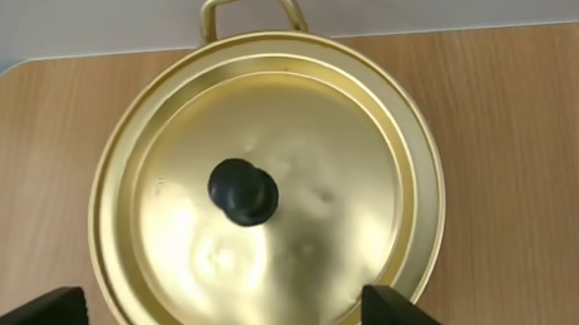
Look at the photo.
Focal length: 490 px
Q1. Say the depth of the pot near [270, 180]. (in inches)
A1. Approx. 8.6 in

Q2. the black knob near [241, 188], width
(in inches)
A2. Approx. 1.3 in

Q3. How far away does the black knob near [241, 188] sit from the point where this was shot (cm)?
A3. Approx. 20.2 cm

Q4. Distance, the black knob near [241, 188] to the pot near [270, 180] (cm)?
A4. Approx. 2.0 cm

